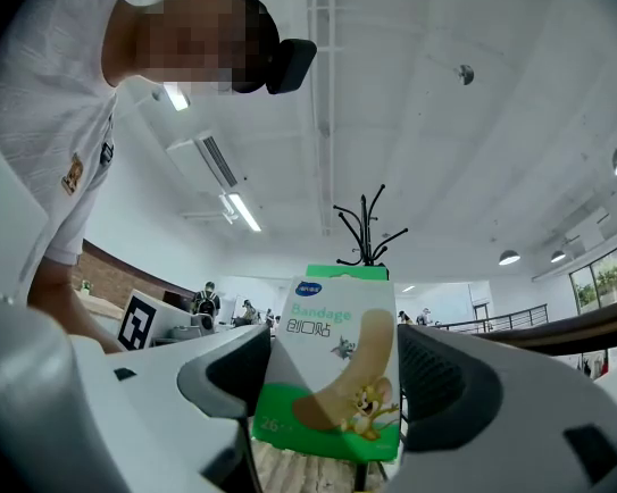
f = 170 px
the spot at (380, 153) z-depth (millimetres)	2844
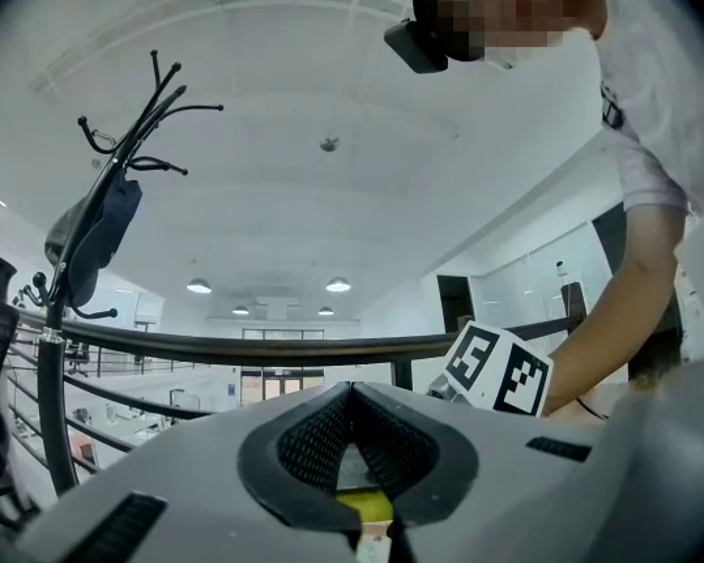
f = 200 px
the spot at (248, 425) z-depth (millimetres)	60
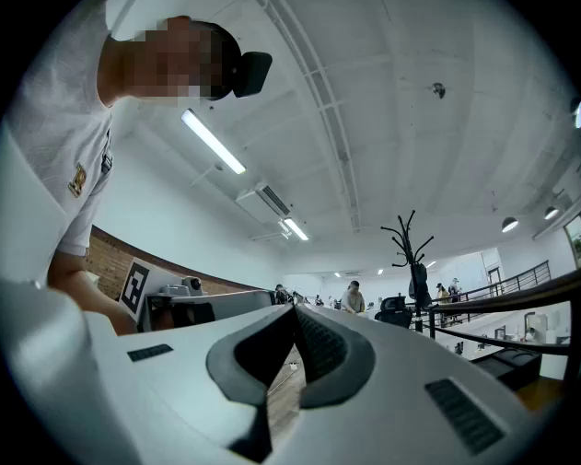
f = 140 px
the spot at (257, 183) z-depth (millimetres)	2943
